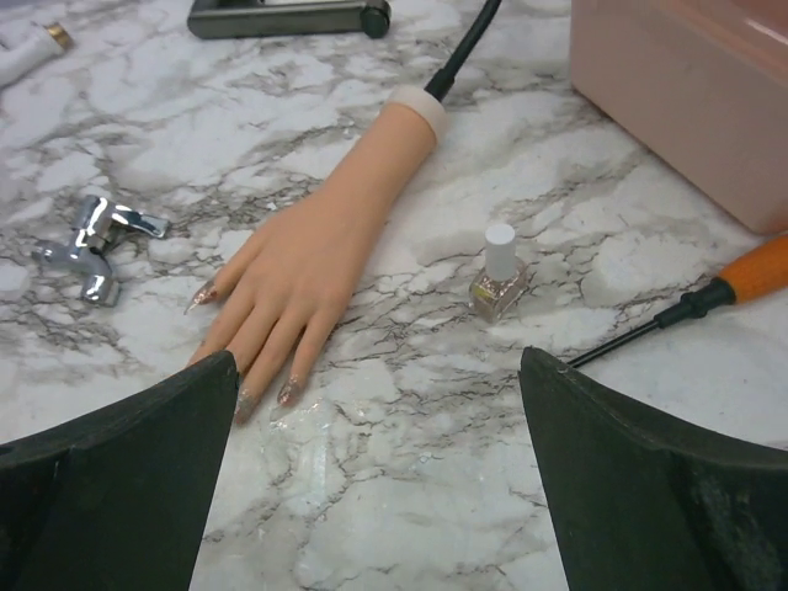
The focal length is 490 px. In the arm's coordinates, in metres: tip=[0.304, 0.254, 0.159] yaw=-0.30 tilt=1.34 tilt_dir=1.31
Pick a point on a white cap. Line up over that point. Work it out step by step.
White cap: pixel (499, 253)
Where the gripper would land: (428, 444)
Offset right in the picture ~ 0.046 m
Offset up in the picture ~ 0.083 m
Picture right, in the arm's axes = (cos(yaw), sin(yaw)) = (cos(-0.30), sin(-0.30)) = (0.955, -0.296)
Picture up, in the arm's axes = (-sin(yaw), cos(yaw)) = (0.296, 0.955)
Move = offset right * picture right + offset up * picture up = 0.046 * (0.955, -0.296) + 0.083 * (0.296, 0.955) = (0.068, 0.066) m
Goal = tip + move = (0.304, 0.254) + (0.068, 0.066) = (0.372, 0.320) m
Length of the move = sqrt(0.068**2 + 0.066**2) = 0.095 m
Lined up before the move (within 0.02 m)? 0.095 >= 0.02, so no
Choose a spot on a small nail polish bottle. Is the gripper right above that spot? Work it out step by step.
Small nail polish bottle: pixel (499, 283)
Where the gripper would land: (428, 444)
Offset right in the picture ~ 0.046 m
Offset up in the picture ~ 0.080 m
Picture right, in the arm's axes = (cos(yaw), sin(yaw)) = (cos(-0.30), sin(-0.30)) = (0.955, -0.296)
Picture up, in the arm's axes = (-sin(yaw), cos(yaw)) = (0.296, 0.955)
Move = offset right * picture right + offset up * picture up = 0.046 * (0.955, -0.296) + 0.080 * (0.296, 0.955) = (0.068, 0.063) m
Goal = tip + move = (0.304, 0.254) + (0.068, 0.063) = (0.372, 0.317) m
Length of the move = sqrt(0.068**2 + 0.063**2) = 0.093 m
Lined up (within 0.02 m)? 0.093 >= 0.02, so no
